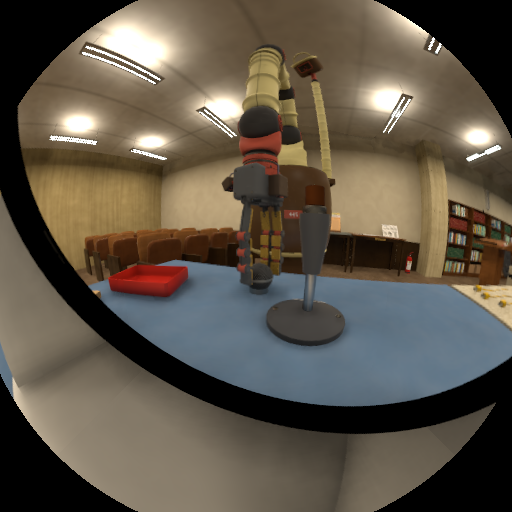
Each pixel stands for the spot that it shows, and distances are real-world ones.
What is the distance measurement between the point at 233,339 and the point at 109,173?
593.1cm

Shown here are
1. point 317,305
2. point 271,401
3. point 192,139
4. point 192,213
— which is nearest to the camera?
point 271,401

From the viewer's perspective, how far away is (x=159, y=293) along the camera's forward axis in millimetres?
267

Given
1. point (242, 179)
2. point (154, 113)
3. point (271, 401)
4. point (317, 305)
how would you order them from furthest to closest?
point (154, 113)
point (242, 179)
point (317, 305)
point (271, 401)

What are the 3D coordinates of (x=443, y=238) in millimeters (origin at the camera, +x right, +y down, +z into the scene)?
(4354, -406, 2177)

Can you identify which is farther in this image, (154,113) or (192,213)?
(192,213)

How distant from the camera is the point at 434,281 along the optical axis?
2168 mm

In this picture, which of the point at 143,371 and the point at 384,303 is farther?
the point at 384,303

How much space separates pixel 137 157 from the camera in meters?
3.944

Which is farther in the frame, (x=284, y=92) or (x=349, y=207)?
(x=349, y=207)

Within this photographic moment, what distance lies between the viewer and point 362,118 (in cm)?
217.8

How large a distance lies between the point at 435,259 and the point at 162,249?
518.7 cm

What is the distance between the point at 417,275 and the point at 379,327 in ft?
14.335

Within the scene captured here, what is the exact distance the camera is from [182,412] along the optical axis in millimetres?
76

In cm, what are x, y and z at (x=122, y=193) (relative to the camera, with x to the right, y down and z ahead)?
(-418.4, -195.9, 391.4)

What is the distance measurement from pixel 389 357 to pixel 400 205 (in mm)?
4541

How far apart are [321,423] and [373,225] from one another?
4336 millimetres

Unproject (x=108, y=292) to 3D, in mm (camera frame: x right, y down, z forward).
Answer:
(-313, 77, 258)

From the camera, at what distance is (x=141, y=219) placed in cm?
479.8

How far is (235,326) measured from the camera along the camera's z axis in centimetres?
20.4

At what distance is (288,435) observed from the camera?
2.50 inches

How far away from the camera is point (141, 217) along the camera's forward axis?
4.786 m

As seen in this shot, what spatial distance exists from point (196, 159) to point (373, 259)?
230.55 inches
